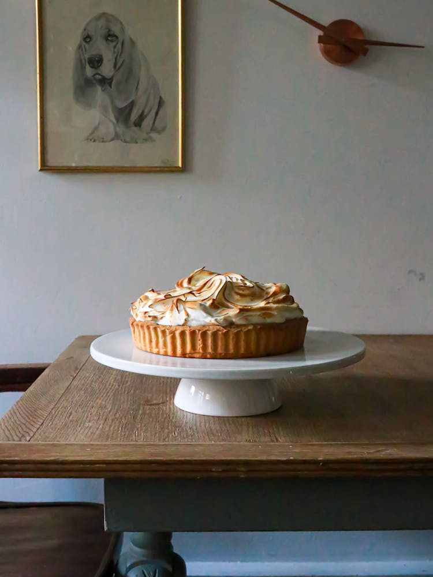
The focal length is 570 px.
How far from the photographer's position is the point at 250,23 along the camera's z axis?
55.1 inches

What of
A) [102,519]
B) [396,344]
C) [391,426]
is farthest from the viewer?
[396,344]

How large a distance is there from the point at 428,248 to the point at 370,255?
152mm

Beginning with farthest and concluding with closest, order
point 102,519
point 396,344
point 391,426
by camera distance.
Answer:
point 396,344 > point 102,519 > point 391,426

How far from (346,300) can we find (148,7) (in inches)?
34.5

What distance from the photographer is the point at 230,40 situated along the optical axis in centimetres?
140

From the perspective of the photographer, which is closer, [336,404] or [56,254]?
[336,404]

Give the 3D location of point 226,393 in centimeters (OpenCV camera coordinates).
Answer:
(1, 15, 82)

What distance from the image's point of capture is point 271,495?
681mm

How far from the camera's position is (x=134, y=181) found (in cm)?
142

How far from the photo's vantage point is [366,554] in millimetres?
1486

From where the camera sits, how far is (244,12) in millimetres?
1396

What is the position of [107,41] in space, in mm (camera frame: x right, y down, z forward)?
(-267, -602, 1390)

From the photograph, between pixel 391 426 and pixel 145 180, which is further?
pixel 145 180

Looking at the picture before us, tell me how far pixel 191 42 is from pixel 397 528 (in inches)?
46.2

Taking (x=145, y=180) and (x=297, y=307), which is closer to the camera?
(x=297, y=307)

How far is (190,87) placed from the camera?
4.61 ft

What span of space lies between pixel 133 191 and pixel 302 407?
0.78 m

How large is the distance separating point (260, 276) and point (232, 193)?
0.22 m

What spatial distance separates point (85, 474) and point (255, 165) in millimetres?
961

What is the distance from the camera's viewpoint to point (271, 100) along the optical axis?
1.42 meters

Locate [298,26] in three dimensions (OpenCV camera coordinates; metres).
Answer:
(0.20, -0.65, 1.40)

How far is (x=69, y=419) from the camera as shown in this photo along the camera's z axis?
811mm
